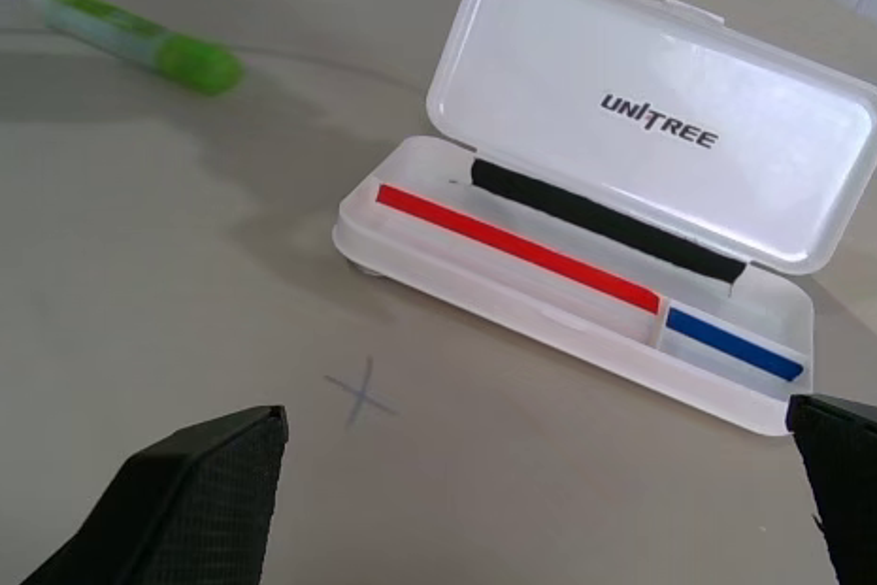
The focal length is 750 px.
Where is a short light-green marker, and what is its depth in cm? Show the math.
Position in the image: (146, 44)
Opposite edges: (40, 2), (238, 80)
Apparent size = √((238 − 40)² + (80 − 2)²) = 213 px
Actual size ≈ 11.0 cm
Distance from the camera = focal length × actual size / apparent size = 750 × 11.0 / 213 = 38.7 cm
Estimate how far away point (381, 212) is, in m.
0.302
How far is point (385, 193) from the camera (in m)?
0.302
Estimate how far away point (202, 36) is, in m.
0.402
